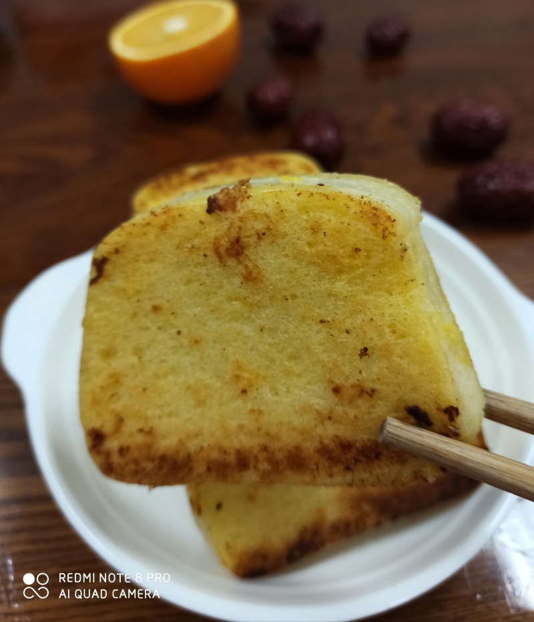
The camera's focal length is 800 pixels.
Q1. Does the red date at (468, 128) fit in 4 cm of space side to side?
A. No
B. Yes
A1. B

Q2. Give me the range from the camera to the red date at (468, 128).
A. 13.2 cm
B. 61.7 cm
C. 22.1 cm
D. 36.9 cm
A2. D

